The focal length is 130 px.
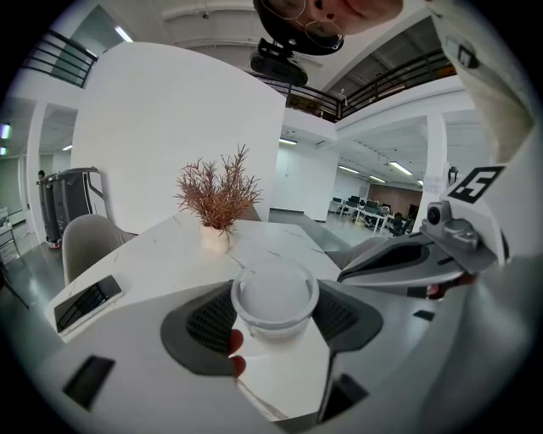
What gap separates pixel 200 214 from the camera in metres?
0.323

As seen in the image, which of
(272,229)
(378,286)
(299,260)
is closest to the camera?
(378,286)

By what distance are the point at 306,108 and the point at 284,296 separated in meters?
4.046

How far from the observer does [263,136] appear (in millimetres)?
1246

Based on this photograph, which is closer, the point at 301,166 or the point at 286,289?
the point at 286,289

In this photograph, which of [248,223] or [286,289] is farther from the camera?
[248,223]

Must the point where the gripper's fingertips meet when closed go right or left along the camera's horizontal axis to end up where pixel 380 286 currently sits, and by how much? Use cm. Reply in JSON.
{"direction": "right", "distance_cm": 7.4}

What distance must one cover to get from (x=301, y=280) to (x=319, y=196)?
14.523ft

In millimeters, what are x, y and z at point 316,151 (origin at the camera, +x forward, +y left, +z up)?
(3692, -1419, 2078)

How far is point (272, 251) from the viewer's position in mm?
418

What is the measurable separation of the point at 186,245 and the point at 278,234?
36.5 centimetres

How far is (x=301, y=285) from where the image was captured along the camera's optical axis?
8.2 centimetres

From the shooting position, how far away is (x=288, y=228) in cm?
65.0

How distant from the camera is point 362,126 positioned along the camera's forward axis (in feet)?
6.243

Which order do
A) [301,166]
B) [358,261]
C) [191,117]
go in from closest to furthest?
[358,261]
[191,117]
[301,166]

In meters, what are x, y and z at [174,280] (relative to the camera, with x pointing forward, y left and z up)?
(0.224, 0.215, -0.140)

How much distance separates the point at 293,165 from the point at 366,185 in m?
3.268

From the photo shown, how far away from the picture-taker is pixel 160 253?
0.296 meters

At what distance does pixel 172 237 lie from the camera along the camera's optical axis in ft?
1.268

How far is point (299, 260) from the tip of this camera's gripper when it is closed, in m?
0.300

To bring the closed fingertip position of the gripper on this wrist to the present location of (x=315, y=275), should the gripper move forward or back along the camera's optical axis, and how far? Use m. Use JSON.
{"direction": "forward", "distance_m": 0.215}

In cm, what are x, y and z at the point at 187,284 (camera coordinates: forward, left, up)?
(22.5, 17.9, -14.5)

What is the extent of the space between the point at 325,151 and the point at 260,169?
11.167ft

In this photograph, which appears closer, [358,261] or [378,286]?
[378,286]

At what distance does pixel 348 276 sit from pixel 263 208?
1431 millimetres

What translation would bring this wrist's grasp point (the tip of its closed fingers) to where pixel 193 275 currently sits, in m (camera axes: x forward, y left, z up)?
(0.142, 0.190, -0.084)

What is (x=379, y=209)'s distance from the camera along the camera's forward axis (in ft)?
11.720
